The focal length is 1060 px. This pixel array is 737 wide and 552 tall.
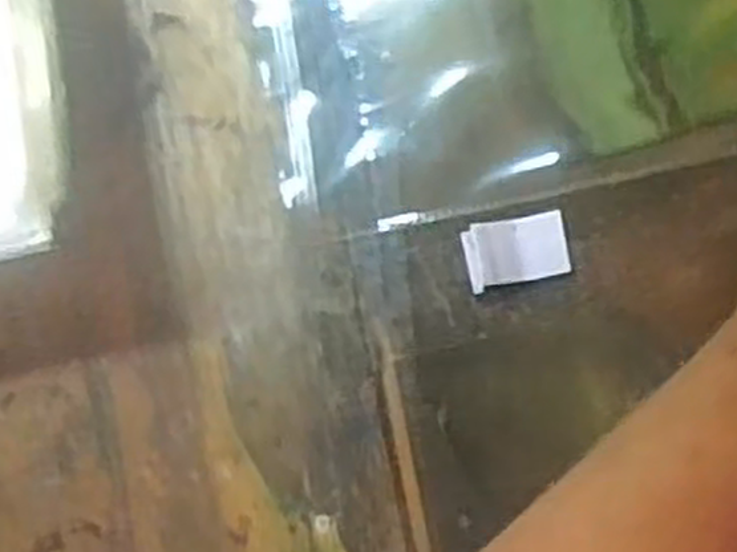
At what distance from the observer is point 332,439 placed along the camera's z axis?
0.459m

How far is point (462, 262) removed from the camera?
0.443 metres

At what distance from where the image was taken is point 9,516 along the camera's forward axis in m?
0.512

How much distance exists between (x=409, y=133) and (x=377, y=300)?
73 millimetres

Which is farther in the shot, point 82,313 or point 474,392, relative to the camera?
point 82,313

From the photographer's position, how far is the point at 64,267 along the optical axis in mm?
511

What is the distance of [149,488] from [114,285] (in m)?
0.091

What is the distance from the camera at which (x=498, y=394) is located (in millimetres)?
434

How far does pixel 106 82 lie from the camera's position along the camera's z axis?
1.672 feet

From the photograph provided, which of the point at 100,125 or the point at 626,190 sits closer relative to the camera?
the point at 626,190

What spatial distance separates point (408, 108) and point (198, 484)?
0.614ft

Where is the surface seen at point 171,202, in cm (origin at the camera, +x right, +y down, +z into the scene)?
(-8.3, -3.2, 49.6)

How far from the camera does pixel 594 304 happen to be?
42.4cm

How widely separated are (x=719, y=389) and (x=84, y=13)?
0.335 metres

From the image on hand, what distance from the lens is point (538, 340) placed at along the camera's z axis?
0.430 meters

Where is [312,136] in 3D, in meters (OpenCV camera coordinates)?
(-0.022, -0.060, 0.474)

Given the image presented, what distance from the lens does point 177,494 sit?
48.4cm

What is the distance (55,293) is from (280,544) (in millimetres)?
154

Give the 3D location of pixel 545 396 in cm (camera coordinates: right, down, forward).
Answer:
(7.2, 4.9, 42.8)

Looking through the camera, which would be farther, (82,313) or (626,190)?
(82,313)
